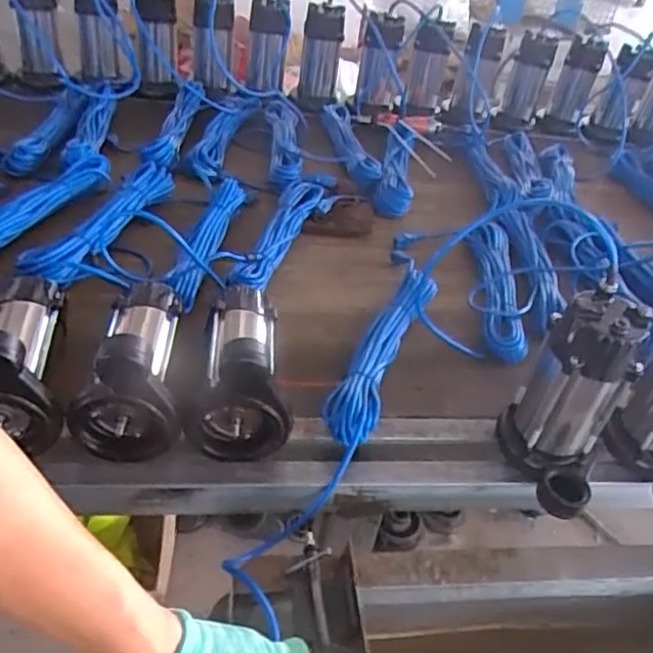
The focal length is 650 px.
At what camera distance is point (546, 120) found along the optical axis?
1665 millimetres

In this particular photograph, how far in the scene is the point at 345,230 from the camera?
1181mm

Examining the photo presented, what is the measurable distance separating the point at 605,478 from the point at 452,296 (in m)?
0.379

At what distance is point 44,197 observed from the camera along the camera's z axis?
3.579ft

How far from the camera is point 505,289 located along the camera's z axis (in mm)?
1040

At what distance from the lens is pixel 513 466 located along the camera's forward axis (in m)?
0.815

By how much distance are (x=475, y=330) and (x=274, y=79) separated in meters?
0.910

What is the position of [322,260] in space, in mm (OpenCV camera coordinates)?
(-6, -112, 1099)

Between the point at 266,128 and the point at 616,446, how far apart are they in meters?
0.980

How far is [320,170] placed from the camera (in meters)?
1.291

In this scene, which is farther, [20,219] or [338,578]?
[20,219]

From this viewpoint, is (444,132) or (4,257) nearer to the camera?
(4,257)

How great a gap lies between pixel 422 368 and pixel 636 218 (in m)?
0.833

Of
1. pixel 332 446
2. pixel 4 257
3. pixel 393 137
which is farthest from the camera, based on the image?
pixel 393 137

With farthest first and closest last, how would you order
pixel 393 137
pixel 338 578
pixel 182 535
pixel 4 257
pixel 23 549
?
1. pixel 182 535
2. pixel 393 137
3. pixel 4 257
4. pixel 338 578
5. pixel 23 549

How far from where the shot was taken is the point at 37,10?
54.15 inches

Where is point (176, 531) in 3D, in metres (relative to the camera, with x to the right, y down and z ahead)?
(-0.356, 0.487, 1.544)

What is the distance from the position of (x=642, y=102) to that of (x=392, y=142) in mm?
676

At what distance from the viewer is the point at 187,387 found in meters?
1.012

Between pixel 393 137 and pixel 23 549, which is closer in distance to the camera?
pixel 23 549

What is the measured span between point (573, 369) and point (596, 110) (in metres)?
1.129

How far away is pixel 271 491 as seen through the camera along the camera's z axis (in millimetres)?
762

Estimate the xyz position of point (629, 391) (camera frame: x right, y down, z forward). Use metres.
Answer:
(0.408, 0.087, 0.874)
